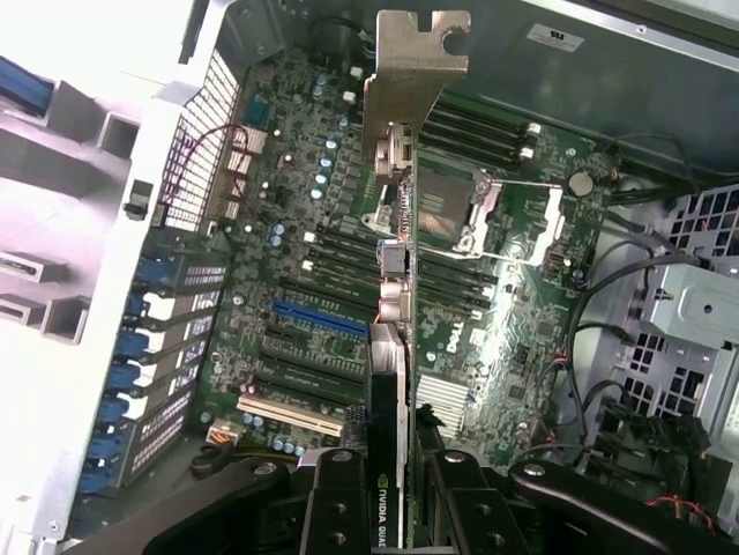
<question>Which is farther out, point (x=217, y=356) or point (x=579, y=534)?</question>
<answer>point (x=217, y=356)</answer>
<question>What's the camera's distance to point (x=80, y=19)?</question>
<answer>382mm</answer>
<question>Order point (x=677, y=382) and point (x=622, y=57) by distance to the camera: which is closest?</question>
<answer>point (x=622, y=57)</answer>
